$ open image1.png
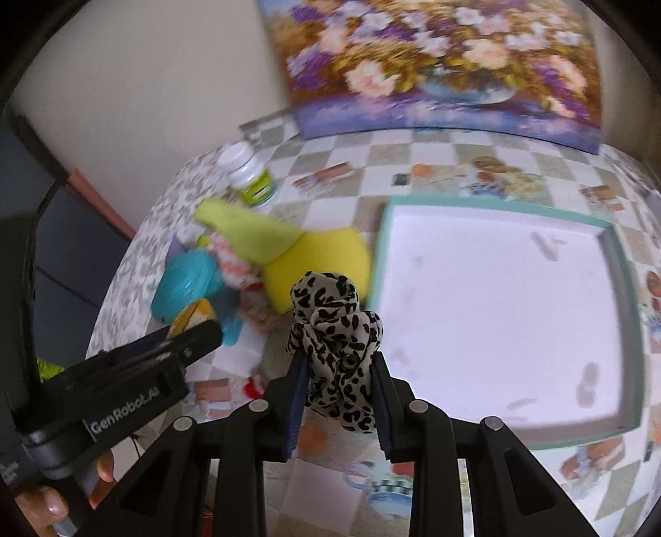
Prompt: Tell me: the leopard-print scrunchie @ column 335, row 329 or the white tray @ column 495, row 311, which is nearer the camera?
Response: leopard-print scrunchie

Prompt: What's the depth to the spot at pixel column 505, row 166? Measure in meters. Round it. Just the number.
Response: 0.27

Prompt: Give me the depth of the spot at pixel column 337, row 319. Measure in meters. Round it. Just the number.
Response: 0.12

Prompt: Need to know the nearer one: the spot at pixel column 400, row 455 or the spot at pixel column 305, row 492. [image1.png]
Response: spot at pixel column 400, row 455

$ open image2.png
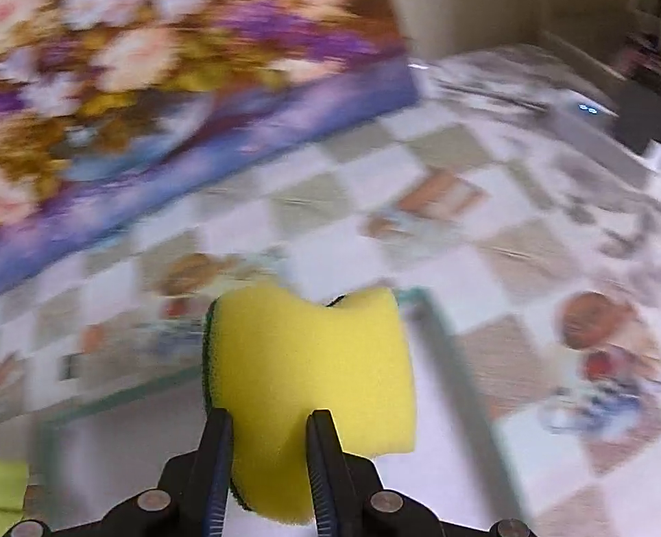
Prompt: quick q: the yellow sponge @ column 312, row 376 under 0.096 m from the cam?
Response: no

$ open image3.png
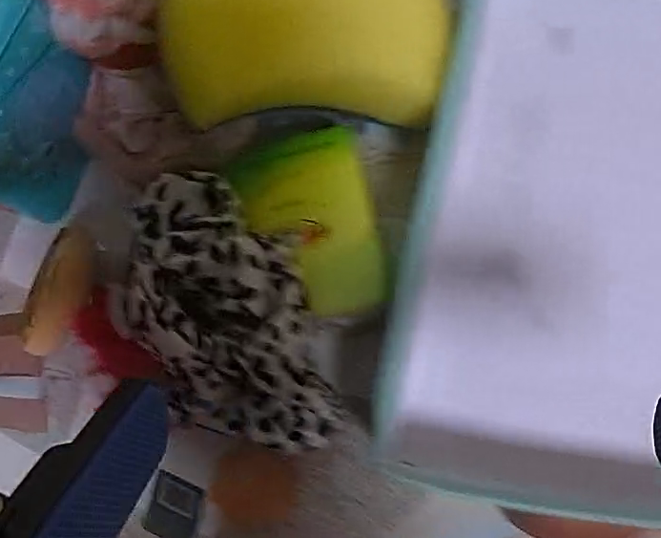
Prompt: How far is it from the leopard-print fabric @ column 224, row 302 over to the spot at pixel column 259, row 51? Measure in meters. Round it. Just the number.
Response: 0.07

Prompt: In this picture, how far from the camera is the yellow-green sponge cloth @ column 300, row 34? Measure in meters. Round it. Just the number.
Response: 0.16

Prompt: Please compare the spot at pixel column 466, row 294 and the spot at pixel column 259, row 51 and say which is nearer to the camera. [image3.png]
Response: spot at pixel column 259, row 51

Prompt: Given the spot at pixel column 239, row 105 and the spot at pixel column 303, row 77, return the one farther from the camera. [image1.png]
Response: spot at pixel column 239, row 105

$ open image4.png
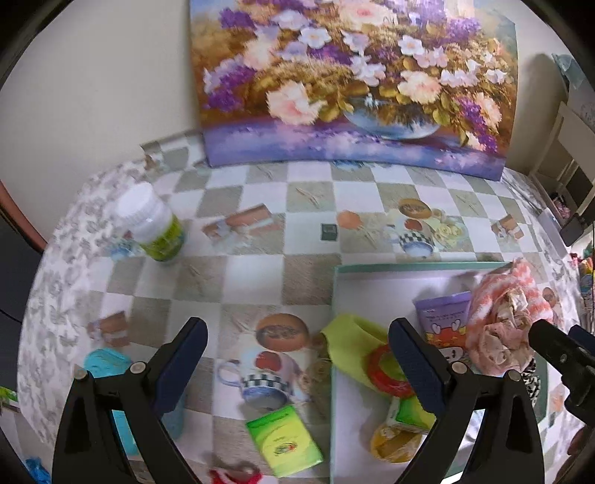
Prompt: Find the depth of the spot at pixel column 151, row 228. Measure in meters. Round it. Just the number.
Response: 0.21

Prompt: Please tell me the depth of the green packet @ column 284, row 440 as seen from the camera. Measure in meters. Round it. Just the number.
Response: 0.15

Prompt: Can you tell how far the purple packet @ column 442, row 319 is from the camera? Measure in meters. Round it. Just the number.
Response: 0.18

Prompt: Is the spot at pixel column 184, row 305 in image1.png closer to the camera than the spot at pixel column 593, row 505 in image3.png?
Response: no

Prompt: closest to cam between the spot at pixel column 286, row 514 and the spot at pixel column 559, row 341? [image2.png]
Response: spot at pixel column 286, row 514

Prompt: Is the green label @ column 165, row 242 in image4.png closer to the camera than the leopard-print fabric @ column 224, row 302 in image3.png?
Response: no

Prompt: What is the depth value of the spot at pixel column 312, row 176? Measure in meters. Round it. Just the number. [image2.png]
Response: 0.37

